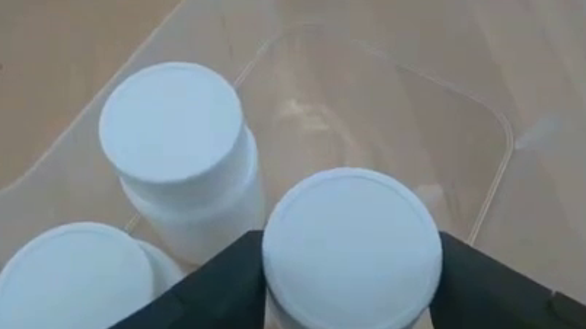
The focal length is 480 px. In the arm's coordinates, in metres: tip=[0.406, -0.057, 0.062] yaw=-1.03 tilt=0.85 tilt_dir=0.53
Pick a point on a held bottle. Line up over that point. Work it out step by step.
Held bottle: at (350, 262)
Spot straight below the gripper: (349, 265)
Gap right in the image ≈ -0.001 m
Gap up in the image ≈ -0.004 m
Image right, in the arm's axes = (cos(yaw), sin(yaw)) = (cos(-1.03), sin(-1.03)) = (0.515, -0.857)
Image up, in the arm's axes = (-sin(yaw), cos(yaw)) = (0.857, 0.515)
Move = gap right × image right + gap up × image up = -0.001 × (0.515, -0.857) + (-0.004) × (0.857, 0.515) = (-0.004, -0.001) m
Target = tip + move = (0.406, -0.057) + (-0.004, -0.001) = (0.402, -0.058) m
Length of the move = √((-0.004)² + (-0.001)²) = 0.004 m
Lined up before moving (within 0.02 m)? 0.004 < 0.02, so yes
